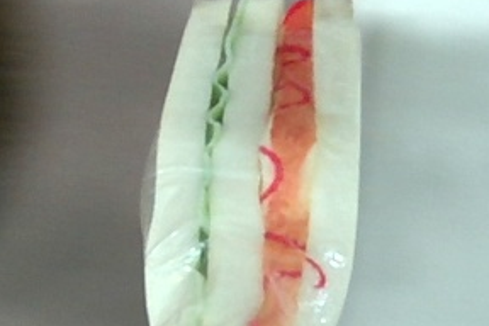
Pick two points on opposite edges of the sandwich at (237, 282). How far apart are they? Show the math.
Physical size ≈ 4.4 cm
Opposite edges: (145, 280), (347, 285)
Size in the image = sqrt((347 - 145)^2 + (285 - 280)^2) = 202 px
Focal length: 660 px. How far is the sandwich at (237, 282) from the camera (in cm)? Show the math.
Distance = focal length * physical size / size in the image = 660 * 4.4 / 202 = 14.4 cm
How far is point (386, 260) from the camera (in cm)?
30.3
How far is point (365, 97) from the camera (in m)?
0.275
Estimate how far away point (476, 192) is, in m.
0.288
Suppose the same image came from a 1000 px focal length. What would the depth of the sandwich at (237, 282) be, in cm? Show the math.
Distance = focal length * physical size / size in the image = 1000 * 4.4 / 202 = 21.8 cm
